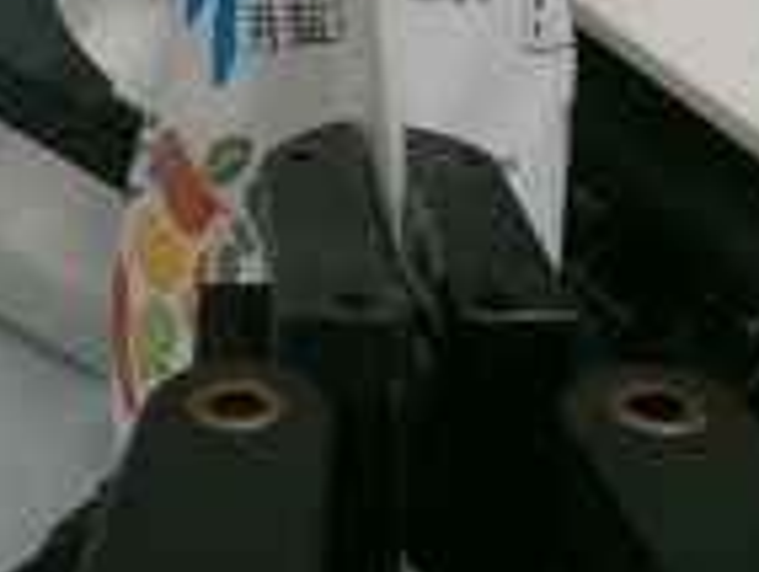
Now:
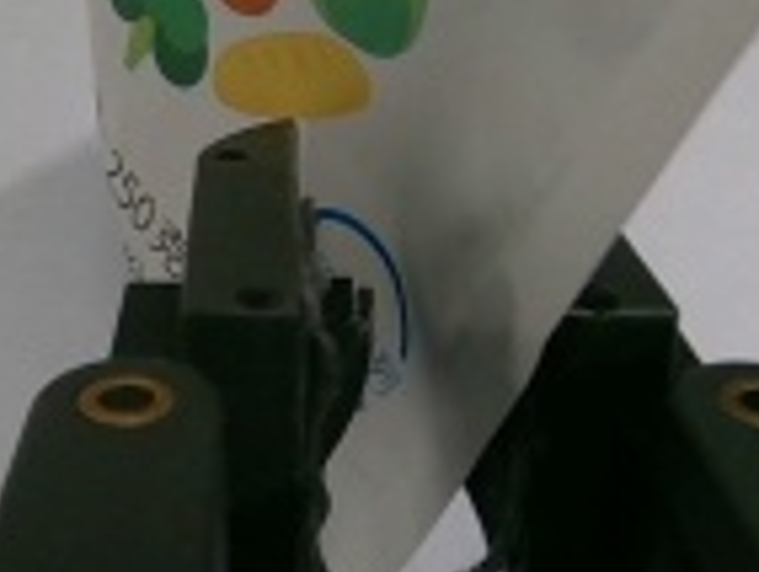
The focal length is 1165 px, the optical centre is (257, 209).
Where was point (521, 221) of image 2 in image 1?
moved
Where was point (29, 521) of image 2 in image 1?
on the gripper
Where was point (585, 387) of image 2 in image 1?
on the gripper
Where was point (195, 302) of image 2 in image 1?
on the gripper
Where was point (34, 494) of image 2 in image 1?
on the gripper
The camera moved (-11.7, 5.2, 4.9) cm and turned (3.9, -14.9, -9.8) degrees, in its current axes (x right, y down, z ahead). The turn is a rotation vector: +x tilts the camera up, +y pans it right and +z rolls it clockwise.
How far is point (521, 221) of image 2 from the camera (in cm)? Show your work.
Match in image 1: it moved, so can't triangulate
Depth ~ 7.6 cm
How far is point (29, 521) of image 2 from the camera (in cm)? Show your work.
Match in image 1: it moves with the camera, so can't triangulate
Depth ~ 6.2 cm
